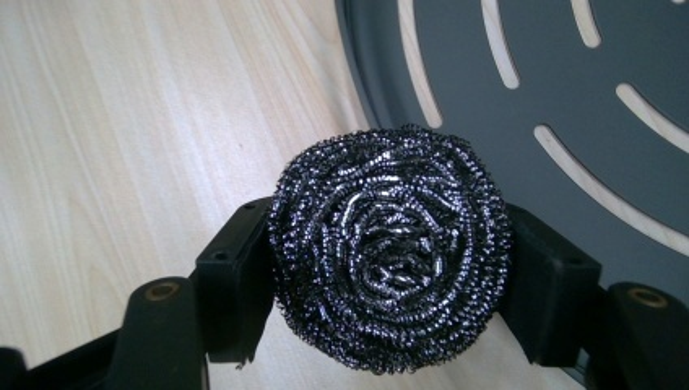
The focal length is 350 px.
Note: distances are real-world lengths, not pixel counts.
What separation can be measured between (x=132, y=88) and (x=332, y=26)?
0.381 ft

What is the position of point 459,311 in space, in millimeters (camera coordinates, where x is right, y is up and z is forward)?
(21, -22, 65)

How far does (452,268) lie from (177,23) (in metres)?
0.203

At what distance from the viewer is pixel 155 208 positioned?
0.189m

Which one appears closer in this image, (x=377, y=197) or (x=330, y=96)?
(x=377, y=197)

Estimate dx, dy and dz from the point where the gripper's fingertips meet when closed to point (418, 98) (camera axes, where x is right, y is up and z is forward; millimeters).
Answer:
(27, 53, 60)

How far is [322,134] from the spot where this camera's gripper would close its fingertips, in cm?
7.8

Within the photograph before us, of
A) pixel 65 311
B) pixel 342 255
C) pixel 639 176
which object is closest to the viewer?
pixel 342 255

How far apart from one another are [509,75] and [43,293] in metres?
0.271

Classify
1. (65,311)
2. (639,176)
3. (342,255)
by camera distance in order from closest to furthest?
(342,255)
(639,176)
(65,311)

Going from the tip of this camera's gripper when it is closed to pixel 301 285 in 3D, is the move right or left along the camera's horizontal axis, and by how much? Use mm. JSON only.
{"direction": "left", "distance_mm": 17}

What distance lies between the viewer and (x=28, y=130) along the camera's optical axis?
203 millimetres

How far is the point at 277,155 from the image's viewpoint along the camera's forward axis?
0.593ft

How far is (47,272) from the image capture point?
195mm

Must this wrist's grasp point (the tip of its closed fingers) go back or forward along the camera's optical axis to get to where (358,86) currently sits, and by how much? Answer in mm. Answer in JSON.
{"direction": "forward", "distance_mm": 64}

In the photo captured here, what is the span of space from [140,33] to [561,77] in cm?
22.1

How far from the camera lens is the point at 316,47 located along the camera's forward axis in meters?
0.182

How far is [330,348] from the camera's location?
0.220 feet

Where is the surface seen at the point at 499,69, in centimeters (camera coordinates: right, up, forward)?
(7.4, 6.0, 16.7)

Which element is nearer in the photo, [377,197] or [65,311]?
[377,197]

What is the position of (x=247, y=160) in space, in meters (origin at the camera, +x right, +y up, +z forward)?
(-0.050, 0.018, 0.183)

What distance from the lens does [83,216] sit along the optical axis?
0.194 m

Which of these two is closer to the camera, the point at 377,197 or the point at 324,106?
the point at 377,197

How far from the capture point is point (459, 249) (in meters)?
0.065

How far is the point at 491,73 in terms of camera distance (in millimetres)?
168

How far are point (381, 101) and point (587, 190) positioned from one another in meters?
0.102

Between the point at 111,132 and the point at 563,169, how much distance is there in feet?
0.766
